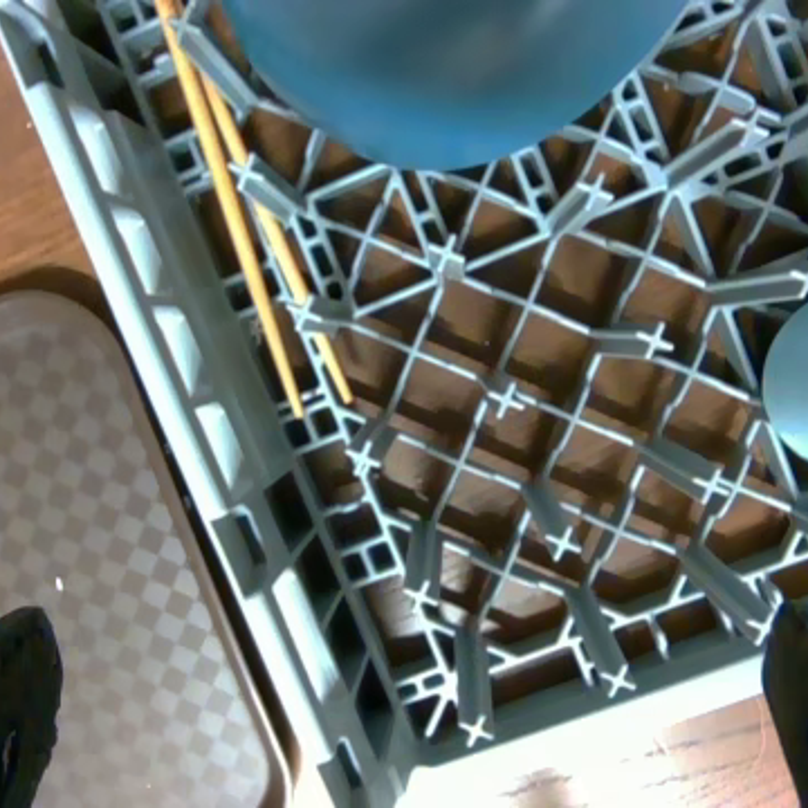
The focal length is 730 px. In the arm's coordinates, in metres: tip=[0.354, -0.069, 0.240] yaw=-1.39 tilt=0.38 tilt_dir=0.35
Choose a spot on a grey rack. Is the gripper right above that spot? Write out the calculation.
Grey rack: pixel (393, 719)
Going straight down, the gripper lands at: (433, 450)
Gap right in the image ≈ -0.017 m
Gap up in the image ≈ -0.121 m
Image right, in the arm's axes = (cos(yaw), sin(yaw)) = (cos(-1.39), sin(-1.39)) = (0.180, -0.984)
Image up, in the arm's axes = (-sin(yaw), cos(yaw)) = (0.984, 0.180)
Move = gap right · image right + gap up · image up = -0.017 · (0.180, -0.984) + (-0.121) · (0.984, 0.180) = (-0.122, -0.005) m
New position = tip + move = (0.354, -0.069) + (-0.122, -0.005) = (0.232, -0.074) m
Distance to move = √((-0.122)² + (-0.005)²) = 0.122 m
Lined up (within 0.02 m)? 0.122 ≥ 0.02, so no
